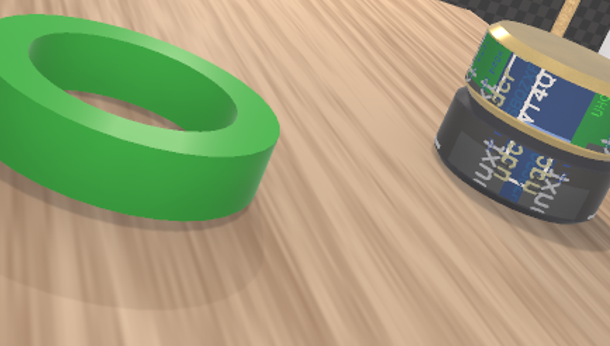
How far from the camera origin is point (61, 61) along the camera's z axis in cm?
35.0

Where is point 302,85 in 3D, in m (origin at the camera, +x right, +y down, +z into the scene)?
(-0.001, -0.045, 0.481)

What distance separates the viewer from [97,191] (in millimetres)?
286

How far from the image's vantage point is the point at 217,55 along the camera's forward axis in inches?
18.54

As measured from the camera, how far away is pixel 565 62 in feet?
1.350

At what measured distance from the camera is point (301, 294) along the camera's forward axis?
0.947 feet

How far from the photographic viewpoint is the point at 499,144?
0.422 m

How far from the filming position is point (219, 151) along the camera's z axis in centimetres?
30.0

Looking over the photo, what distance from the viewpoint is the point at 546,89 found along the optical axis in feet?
1.335

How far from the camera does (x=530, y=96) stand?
0.411 meters
